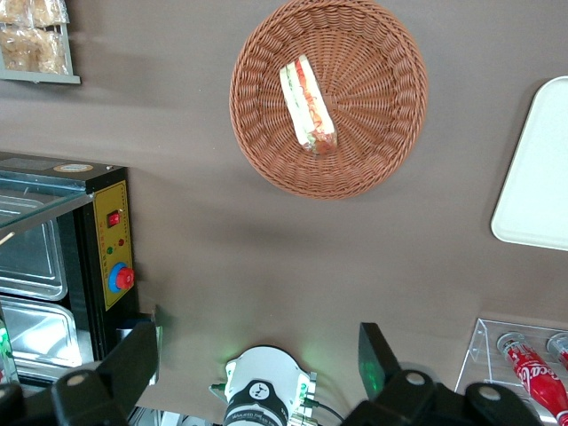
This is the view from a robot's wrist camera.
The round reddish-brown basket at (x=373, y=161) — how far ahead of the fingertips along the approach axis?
410 millimeters
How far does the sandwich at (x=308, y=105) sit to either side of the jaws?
45 millimeters right
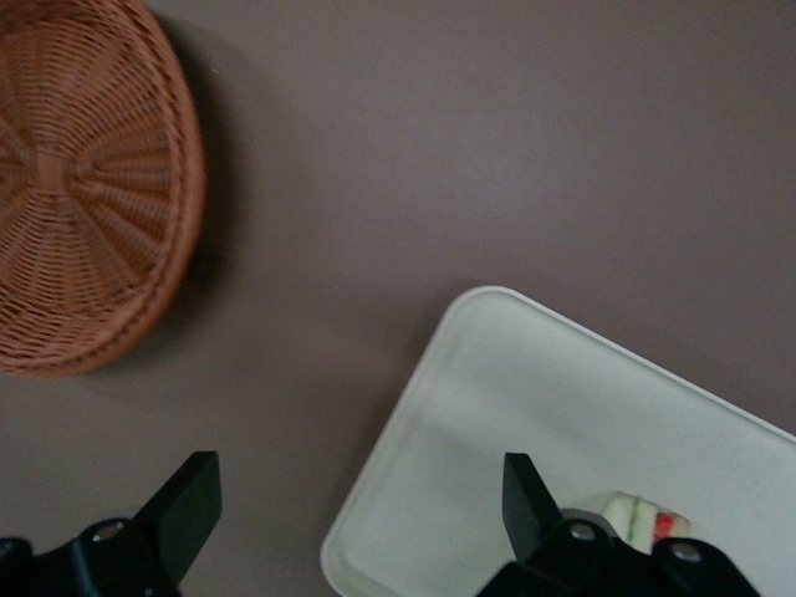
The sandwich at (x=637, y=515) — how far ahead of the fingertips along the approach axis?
139 millimeters
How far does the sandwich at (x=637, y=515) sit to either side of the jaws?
171 millimeters right
